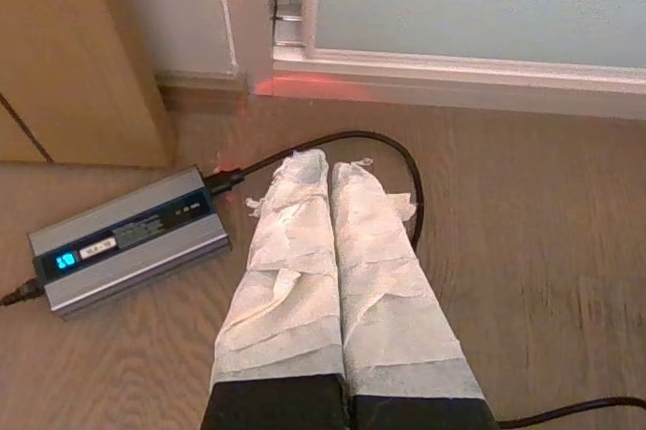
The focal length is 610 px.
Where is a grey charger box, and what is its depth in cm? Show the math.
Pixel: (136, 237)
Edge pixels: (39, 278), (214, 206)
Span in the image = sqrt((214 - 39)^2 + (278 - 206)^2) = 189 px
Real span ≈ 22.6 cm
Distance = focal length * real span / span in the image = 610 * 22.6 / 189 = 72.9 cm
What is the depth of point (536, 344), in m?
0.716
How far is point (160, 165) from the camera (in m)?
0.811
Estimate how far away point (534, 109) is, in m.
0.841
